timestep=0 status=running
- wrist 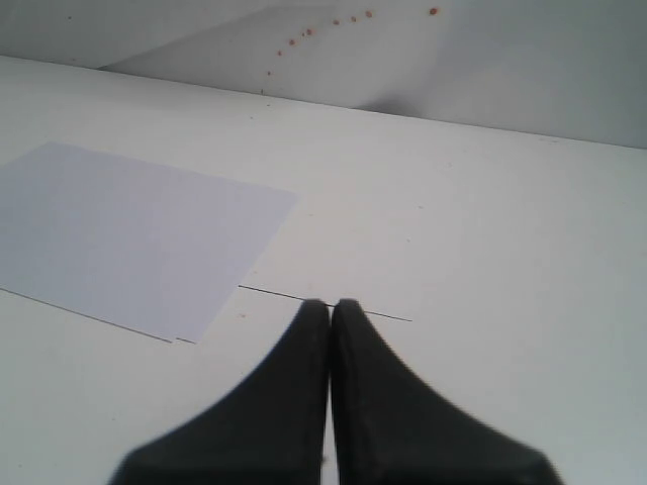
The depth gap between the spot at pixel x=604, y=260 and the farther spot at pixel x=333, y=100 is 244 millimeters.
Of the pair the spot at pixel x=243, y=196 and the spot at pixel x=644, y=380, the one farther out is the spot at pixel x=243, y=196.
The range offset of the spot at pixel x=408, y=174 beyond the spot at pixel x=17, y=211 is 102 millimeters.
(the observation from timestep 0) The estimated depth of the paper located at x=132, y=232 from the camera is 440 millimeters.
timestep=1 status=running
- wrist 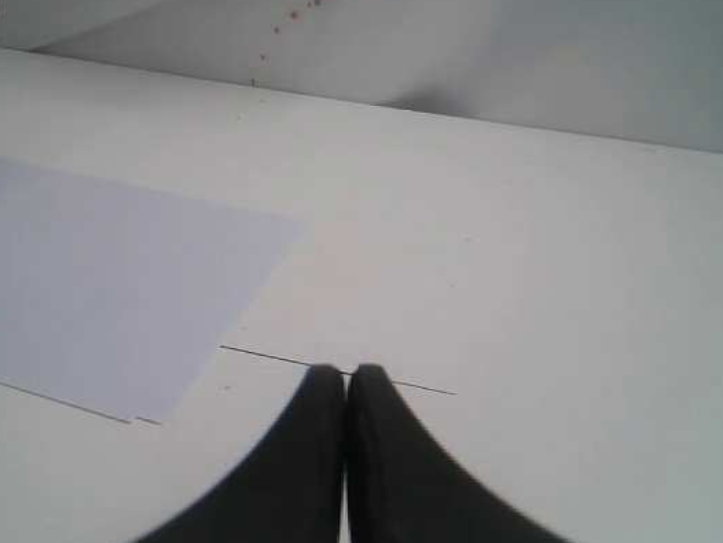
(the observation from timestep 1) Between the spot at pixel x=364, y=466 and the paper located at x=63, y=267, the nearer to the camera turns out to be the spot at pixel x=364, y=466.
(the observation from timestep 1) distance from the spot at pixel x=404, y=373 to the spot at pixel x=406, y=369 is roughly 3 millimeters
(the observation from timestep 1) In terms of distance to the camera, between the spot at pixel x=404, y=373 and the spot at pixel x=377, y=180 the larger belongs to the spot at pixel x=377, y=180.
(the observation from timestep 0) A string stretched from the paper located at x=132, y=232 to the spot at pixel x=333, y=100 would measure 360 millimeters.
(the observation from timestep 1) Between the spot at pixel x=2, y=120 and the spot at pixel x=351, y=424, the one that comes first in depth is the spot at pixel x=351, y=424.
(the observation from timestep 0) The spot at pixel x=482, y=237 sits 467 millimeters from the camera.
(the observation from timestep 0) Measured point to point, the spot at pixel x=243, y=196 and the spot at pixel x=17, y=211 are 202 millimeters apart.
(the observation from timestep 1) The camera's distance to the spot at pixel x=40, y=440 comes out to 327 millimeters.
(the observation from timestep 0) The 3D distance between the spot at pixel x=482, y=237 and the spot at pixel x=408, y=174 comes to 126 millimeters.
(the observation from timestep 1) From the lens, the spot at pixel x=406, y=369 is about 388 millimeters away.
